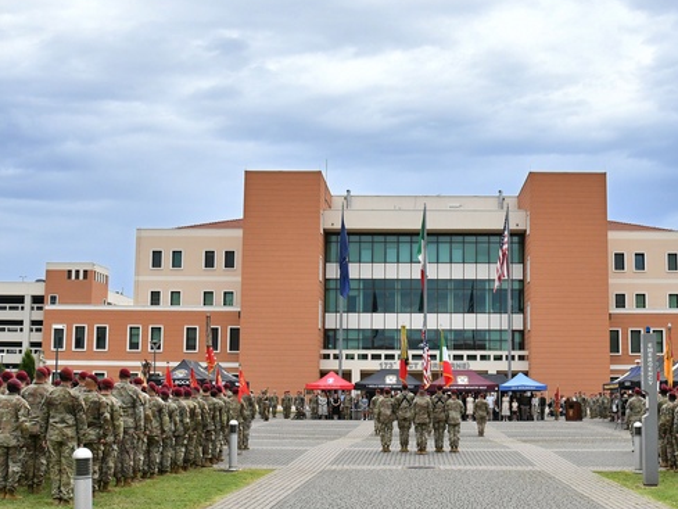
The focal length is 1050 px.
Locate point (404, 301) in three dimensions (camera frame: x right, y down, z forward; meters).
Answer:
(4.86, 3.52, 77.78)

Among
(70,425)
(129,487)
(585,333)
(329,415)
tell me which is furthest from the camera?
(585,333)

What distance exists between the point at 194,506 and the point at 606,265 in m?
63.8

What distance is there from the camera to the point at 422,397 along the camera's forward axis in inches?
1127

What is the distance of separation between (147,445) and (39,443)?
3.84 meters

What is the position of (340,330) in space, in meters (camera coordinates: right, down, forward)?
(0.12, 5.34, 73.23)

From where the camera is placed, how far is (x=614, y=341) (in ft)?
255

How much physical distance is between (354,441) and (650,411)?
1747 cm

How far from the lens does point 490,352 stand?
7641cm

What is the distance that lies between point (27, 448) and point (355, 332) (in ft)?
204

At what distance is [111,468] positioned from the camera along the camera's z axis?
56.0 feet

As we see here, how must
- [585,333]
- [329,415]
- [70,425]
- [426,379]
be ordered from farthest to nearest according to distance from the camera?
[585,333] > [329,415] > [426,379] > [70,425]

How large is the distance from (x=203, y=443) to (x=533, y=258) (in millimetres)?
55293

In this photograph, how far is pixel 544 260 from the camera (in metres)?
75.0

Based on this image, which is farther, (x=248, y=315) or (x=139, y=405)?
(x=248, y=315)

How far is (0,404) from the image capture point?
15.3m

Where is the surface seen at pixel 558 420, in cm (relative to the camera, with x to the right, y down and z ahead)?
(1249, 949, 5903)

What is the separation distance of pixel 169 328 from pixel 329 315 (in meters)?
11.8

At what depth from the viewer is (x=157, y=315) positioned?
3087 inches

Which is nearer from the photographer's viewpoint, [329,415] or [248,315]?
[329,415]

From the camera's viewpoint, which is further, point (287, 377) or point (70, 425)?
point (287, 377)

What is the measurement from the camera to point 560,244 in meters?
75.0

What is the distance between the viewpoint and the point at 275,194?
7702 centimetres
